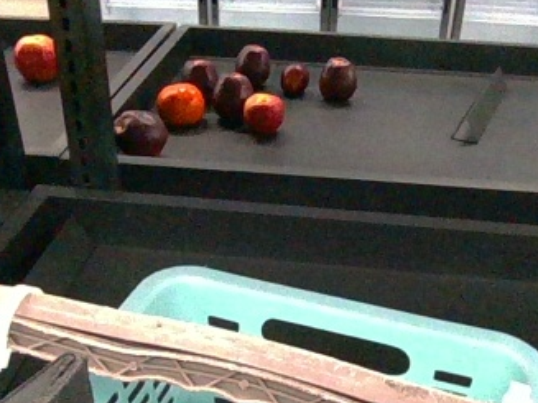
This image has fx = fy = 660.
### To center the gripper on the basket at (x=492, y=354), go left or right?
right

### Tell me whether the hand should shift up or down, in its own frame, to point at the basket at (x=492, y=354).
down

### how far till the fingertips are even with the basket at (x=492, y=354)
~24.6cm

